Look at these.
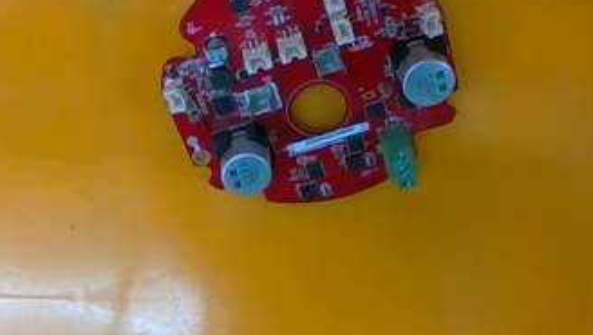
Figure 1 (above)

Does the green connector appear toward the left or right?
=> right
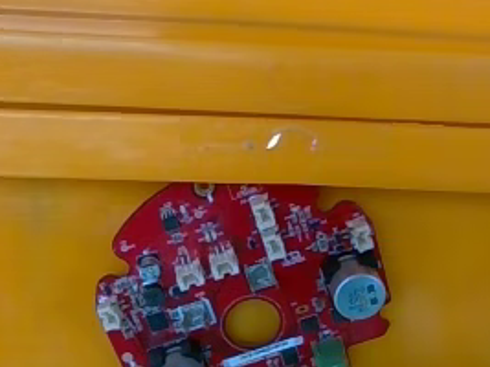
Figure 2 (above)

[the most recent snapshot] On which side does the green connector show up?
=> right
